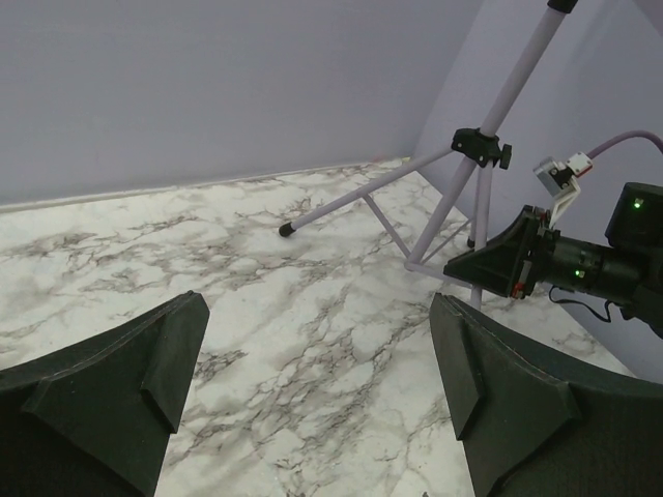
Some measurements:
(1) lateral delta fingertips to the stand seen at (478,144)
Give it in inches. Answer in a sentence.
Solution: To be in line with the stand seen at (478,144), the fingertips should slide 7.1 inches to the right.
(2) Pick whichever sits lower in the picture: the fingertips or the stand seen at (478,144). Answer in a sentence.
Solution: In the picture, the fingertips appear lower than the stand seen at (478,144).
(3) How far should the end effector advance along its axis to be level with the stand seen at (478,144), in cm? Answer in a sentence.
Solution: The approach depth from the fingertips to the stand seen at (478,144) is about 33.2 centimetres.
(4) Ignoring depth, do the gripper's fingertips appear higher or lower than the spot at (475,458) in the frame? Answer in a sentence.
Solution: In the frame, the gripper's fingertips appear higher than the spot at (475,458).
